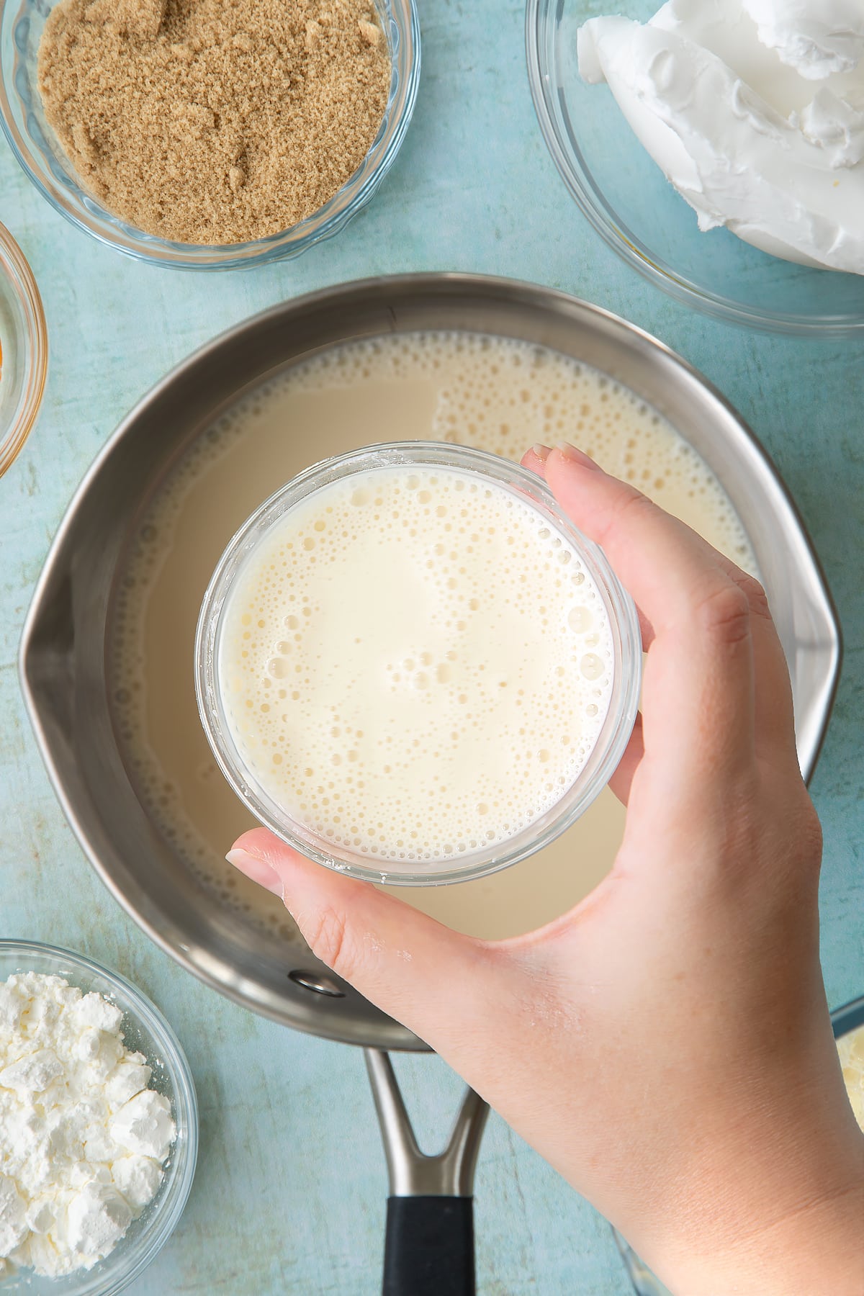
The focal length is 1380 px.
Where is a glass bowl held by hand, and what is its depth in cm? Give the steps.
Location: (474, 849)
Edges: (284, 487), (544, 845)
Apparent size = sqrt((544 - 284)^2 + (845 - 487)^2) = 442 px
Actual size ≈ 9.5 cm
Depth = focal length * actual size / apparent size = 1380 * 9.5 / 442 = 29.7 cm
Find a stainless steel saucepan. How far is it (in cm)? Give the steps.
Location: (106, 772)
Edges: (387, 1286), (487, 283)
Apparent size = sqrt((487 - 387)^2 + (1286 - 283)^2) = 1008 px
Actual size ≈ 24.6 cm
Depth = focal length * actual size / apparent size = 1380 * 24.6 / 1008 = 33.7 cm
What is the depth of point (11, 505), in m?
0.362
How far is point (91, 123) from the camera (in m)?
0.337
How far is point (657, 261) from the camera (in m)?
0.340
